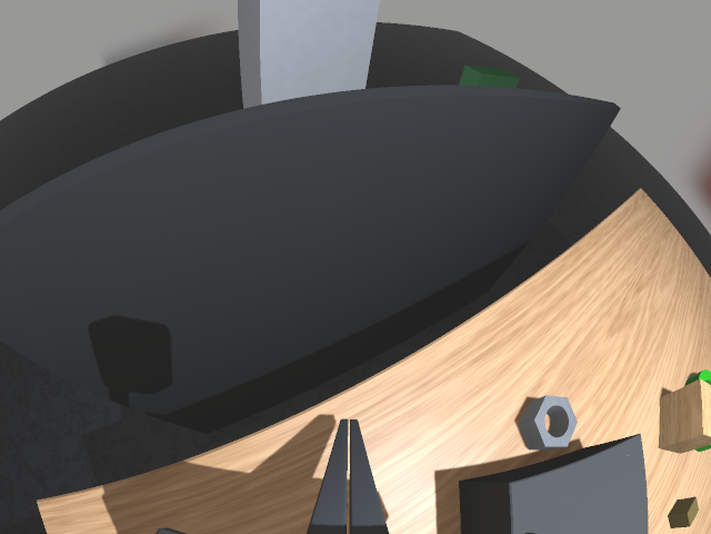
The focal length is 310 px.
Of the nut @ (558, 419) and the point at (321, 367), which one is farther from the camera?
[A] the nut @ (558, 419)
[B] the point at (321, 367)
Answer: [B]
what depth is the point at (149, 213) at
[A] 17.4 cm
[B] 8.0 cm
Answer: [A]
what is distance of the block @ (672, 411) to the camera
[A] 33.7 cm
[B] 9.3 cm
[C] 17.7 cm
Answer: [C]
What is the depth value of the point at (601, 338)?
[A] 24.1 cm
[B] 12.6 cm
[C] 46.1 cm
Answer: [A]
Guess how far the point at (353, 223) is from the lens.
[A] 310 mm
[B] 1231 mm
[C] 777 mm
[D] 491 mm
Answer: [A]
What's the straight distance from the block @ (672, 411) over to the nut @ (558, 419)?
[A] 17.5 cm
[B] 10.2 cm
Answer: [A]
